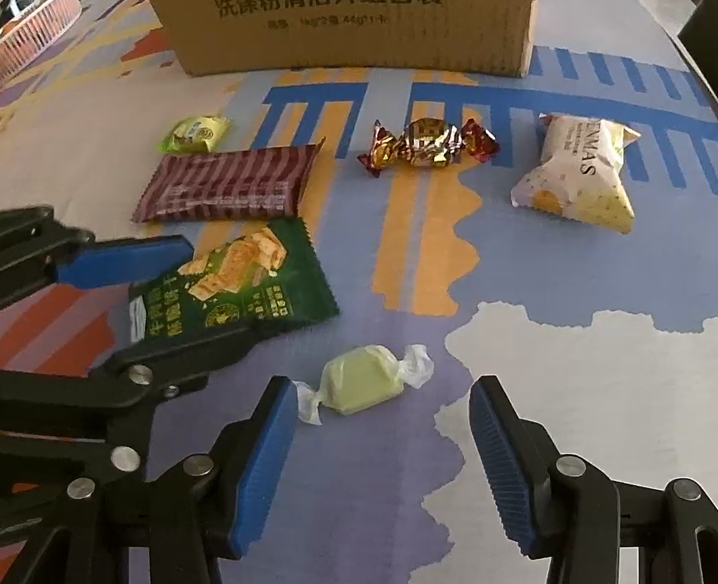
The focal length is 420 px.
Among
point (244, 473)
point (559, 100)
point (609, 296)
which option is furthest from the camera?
point (559, 100)

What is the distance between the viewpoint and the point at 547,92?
0.192 meters

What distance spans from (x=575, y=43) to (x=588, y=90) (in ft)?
0.188

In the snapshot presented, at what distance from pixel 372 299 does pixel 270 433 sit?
7.2 cm

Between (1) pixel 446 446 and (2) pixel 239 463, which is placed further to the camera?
(1) pixel 446 446

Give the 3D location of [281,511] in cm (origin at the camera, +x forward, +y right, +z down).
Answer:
(12.4, -2.6, 7.3)

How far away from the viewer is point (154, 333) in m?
0.152

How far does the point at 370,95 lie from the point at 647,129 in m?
0.154

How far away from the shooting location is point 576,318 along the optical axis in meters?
0.137

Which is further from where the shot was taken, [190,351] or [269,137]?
[269,137]

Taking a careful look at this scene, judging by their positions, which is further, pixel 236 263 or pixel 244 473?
pixel 236 263

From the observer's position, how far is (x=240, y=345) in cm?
14.2

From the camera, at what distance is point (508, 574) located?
0.102 m

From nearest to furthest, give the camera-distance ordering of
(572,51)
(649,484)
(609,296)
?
1. (649,484)
2. (609,296)
3. (572,51)

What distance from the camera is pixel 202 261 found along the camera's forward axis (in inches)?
6.42

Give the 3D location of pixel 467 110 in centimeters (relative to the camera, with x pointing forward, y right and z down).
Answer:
(19.3, 5.4, -9.2)

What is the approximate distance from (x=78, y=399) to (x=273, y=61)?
224 millimetres

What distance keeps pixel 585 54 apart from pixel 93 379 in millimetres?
299

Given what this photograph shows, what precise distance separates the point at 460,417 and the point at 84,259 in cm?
14.4

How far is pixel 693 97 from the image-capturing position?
0.583 ft

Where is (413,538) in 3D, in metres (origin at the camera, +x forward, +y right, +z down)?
(0.114, 0.016, 0.077)

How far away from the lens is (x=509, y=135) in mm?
181

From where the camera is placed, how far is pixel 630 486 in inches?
2.70
